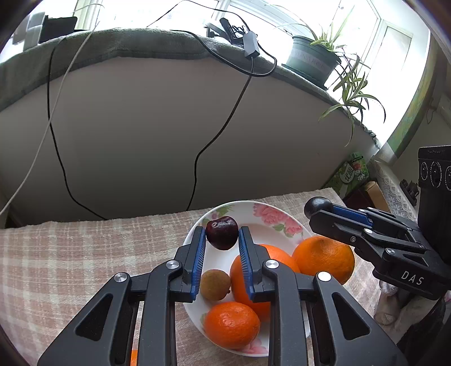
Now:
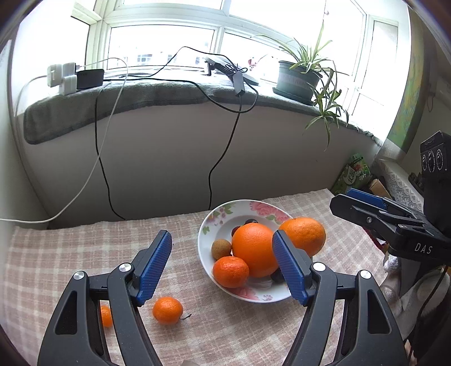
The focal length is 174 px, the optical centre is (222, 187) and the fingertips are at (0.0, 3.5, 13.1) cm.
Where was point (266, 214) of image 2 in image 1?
[273, 222]
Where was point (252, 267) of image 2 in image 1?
[261, 315]
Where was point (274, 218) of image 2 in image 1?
[284, 228]
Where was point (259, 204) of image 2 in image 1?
[265, 208]
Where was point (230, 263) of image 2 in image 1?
[233, 319]
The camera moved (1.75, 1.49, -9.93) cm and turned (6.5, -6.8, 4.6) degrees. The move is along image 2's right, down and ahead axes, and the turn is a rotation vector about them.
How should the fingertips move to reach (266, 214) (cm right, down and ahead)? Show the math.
Match in image 1: (273, 222)
Lens distortion: small
Without the rotation = (273, 222) rotated by (-6.5, 6.8, -4.6) degrees = (302, 240)
Disparity in x = 302 - 266 = 36 px
Pixels from centre = 302 - 222 = 80 px
Depth = (focal length * move right - pixels from centre * move ahead) / disparity = (174 * 1.75 - 80 * (-9.93)) / 36 = (304.5 - (-794.4)) / 36 = 1098.9 / 36 = 30.5 cm
Right of the camera: about 8.0 cm
Down from the camera: about 4.9 cm
From the fingertips = (right, down, depth) - fingertips = (8.0, 4.9, 30.5) - (0.0, 3.5, 13.1) = (8.0, 1.4, 17.4) cm
Is that point where the fingertips would close? no
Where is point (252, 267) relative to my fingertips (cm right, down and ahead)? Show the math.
Match in image 1: (261, 315)
Lens distortion: too large to triangulate
Depth: about 19.2 cm
Right of the camera: about 3.7 cm
Down from the camera: about 9.7 cm
From the fingertips = (right, down, depth) - fingertips = (3.7, 9.7, 19.2) - (0.0, 3.5, 13.1) = (3.7, 6.2, 6.1) cm
Is that point where the fingertips would close? no
